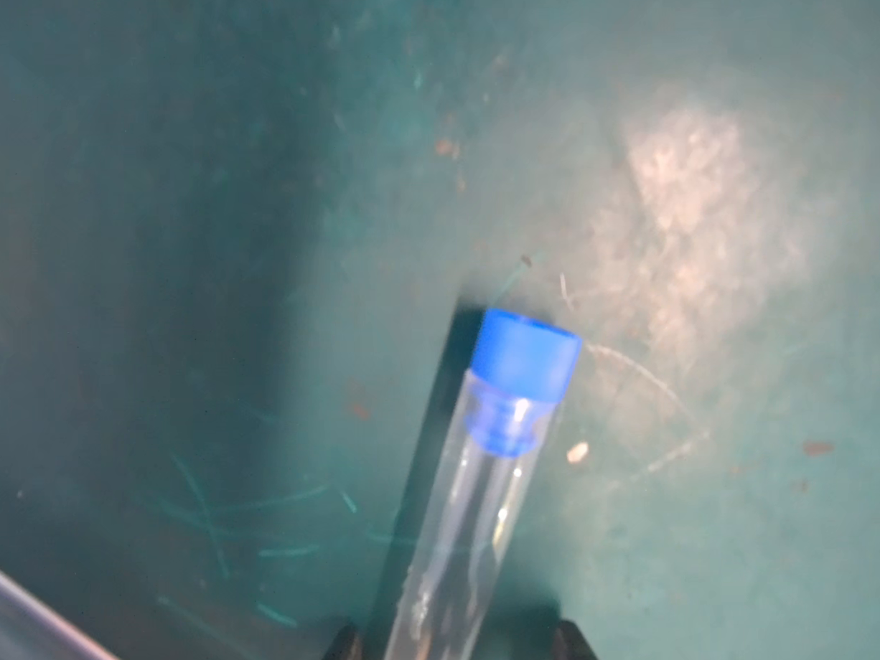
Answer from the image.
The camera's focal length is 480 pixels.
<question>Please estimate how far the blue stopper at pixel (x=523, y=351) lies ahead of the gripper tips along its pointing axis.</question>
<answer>0.7 centimeters</answer>
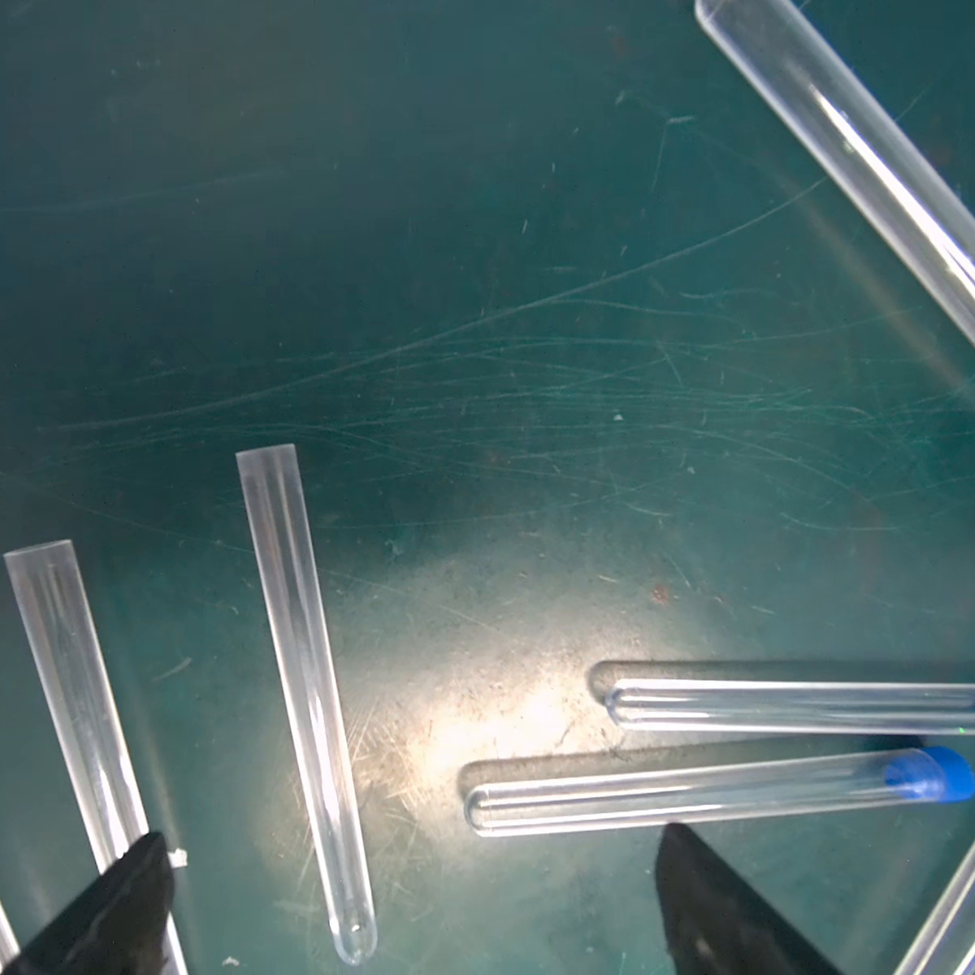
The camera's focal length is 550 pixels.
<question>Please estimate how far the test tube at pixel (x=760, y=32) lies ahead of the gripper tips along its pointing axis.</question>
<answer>11.6 centimeters</answer>
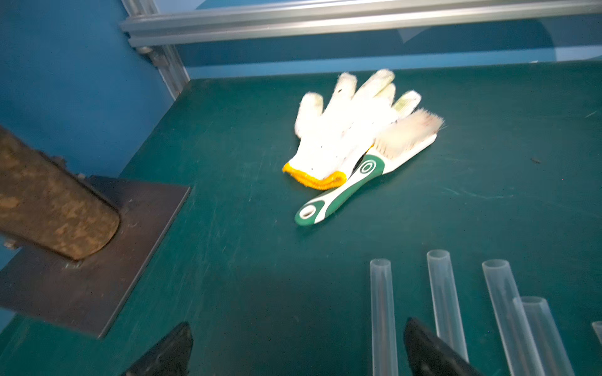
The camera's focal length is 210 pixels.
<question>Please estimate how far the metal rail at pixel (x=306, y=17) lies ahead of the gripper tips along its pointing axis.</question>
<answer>31.8 centimeters</answer>
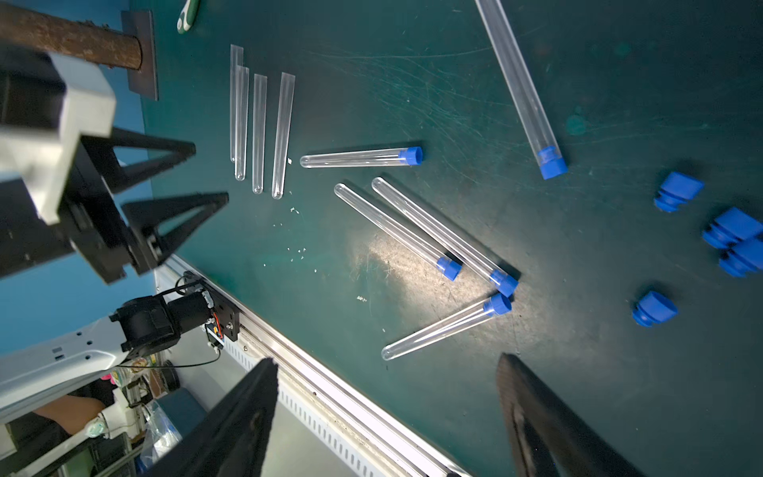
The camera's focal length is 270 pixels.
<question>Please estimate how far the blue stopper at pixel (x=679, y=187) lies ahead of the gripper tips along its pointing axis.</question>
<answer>8.7 centimeters</answer>
